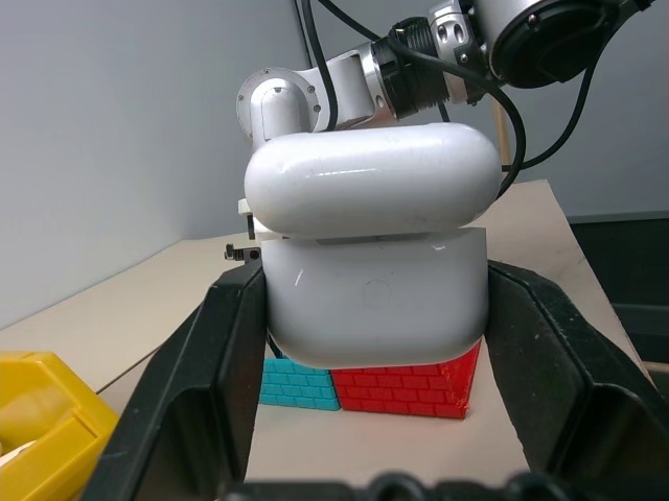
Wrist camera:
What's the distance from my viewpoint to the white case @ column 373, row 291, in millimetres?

88 millimetres, roughly.

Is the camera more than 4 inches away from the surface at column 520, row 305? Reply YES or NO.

NO.

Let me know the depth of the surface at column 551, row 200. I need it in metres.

Roughly 0.548 metres.

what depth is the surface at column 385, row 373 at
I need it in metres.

The depth is 0.218 metres.

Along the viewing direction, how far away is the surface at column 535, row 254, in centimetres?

That's 39.5 centimetres.

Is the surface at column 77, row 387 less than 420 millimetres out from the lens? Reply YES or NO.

YES.

